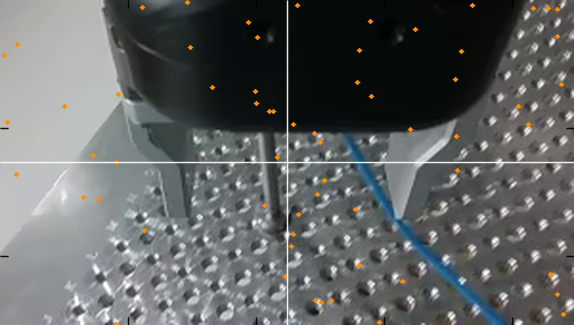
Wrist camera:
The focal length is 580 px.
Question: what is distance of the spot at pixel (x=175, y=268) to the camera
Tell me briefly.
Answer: The spot at pixel (x=175, y=268) sits about 31 centimetres away.

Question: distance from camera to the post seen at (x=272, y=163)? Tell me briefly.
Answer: Depth: 28 centimetres.

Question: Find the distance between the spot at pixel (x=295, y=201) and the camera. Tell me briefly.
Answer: Its depth is about 33 centimetres.

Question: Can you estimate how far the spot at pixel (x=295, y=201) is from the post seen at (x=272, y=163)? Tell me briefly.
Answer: ~6 centimetres

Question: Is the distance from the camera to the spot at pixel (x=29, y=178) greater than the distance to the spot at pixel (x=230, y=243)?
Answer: yes

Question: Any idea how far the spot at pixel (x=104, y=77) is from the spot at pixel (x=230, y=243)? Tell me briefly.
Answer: It's about 119 centimetres.

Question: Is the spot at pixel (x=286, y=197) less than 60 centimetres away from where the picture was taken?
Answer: yes

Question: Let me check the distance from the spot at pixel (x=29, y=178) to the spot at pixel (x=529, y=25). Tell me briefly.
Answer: My estimate is 110 centimetres.

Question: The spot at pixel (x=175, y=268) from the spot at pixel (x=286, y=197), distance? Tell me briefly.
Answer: Around 7 centimetres, point to point.

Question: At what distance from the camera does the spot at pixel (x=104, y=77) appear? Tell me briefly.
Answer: 140 centimetres or so.

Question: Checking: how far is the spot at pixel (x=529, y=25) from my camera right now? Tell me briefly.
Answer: Estimated at 40 centimetres.

